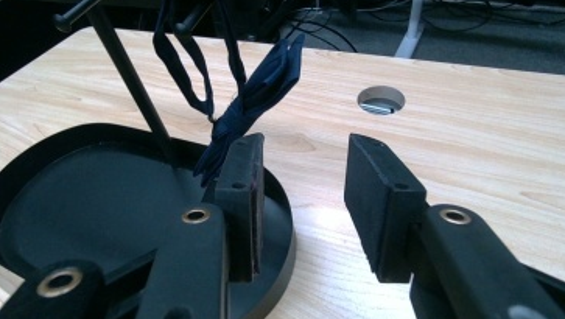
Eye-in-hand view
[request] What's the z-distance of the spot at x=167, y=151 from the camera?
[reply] 31.0cm
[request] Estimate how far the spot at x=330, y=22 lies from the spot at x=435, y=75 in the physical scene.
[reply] 153.3cm
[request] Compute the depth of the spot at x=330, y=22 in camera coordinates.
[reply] 177.4cm
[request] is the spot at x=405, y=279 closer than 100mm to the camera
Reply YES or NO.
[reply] YES
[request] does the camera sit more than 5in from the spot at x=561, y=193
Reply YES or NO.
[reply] YES
